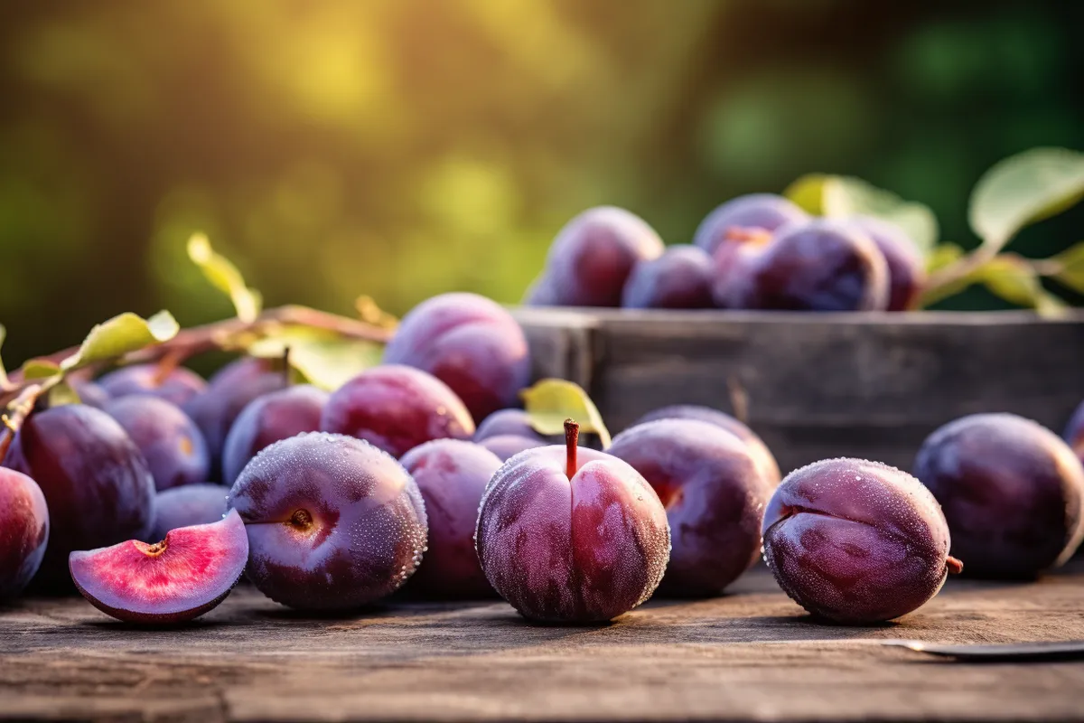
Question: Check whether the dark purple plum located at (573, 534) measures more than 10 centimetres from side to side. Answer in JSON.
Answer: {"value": false}

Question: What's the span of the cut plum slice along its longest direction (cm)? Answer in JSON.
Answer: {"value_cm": 4.2}

